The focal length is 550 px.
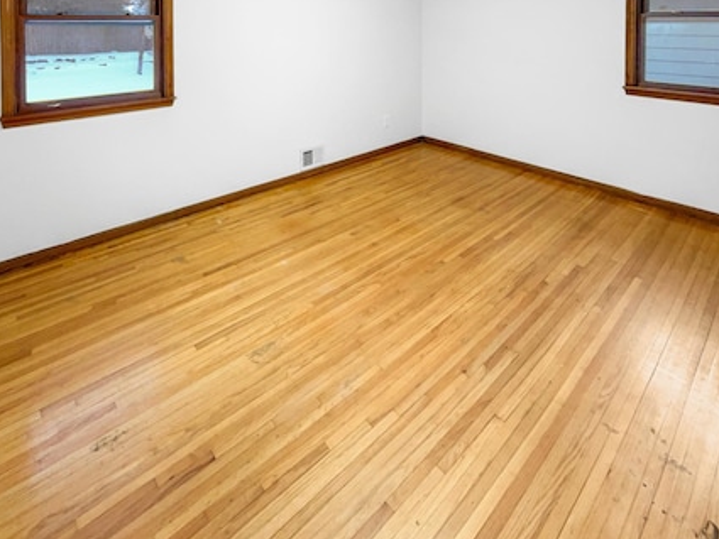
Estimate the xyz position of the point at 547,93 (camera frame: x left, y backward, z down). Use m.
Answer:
(-1.79, -5.32, -1.70)

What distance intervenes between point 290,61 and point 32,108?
2304mm

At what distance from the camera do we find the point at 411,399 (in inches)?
89.0

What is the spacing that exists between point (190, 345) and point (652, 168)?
13.2 feet

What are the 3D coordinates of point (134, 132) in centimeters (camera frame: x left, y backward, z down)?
(161, -376, -98)

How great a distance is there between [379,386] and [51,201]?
2503 mm

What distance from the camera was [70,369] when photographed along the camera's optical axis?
238cm

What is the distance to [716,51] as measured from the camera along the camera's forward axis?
4.35m

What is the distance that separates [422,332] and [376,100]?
3790 mm

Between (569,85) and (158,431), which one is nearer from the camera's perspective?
(158,431)

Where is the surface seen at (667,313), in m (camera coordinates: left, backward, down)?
(-1.58, -3.03, 0.21)

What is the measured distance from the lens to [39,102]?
3.27m

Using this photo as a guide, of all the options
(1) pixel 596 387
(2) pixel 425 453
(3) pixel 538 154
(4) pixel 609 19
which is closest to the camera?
(2) pixel 425 453

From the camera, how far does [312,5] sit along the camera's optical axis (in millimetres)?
4890

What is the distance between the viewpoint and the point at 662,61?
4604 mm

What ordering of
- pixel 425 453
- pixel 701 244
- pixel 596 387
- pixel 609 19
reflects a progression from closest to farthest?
pixel 425 453
pixel 596 387
pixel 701 244
pixel 609 19

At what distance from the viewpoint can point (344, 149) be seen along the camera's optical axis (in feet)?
18.6

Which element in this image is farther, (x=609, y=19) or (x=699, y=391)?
(x=609, y=19)

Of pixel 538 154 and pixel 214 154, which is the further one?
pixel 538 154

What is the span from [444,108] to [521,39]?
1.20m

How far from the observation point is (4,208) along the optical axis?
125 inches

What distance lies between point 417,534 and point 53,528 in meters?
1.06

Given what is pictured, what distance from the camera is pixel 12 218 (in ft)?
10.6
